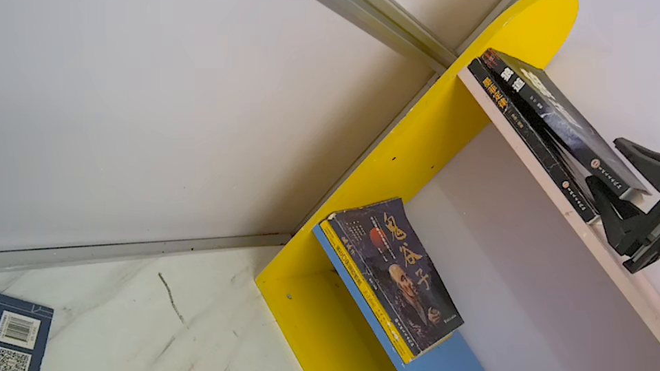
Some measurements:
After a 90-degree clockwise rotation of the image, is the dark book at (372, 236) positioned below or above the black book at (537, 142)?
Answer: above
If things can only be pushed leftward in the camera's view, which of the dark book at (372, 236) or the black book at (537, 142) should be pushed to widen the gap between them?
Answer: the dark book
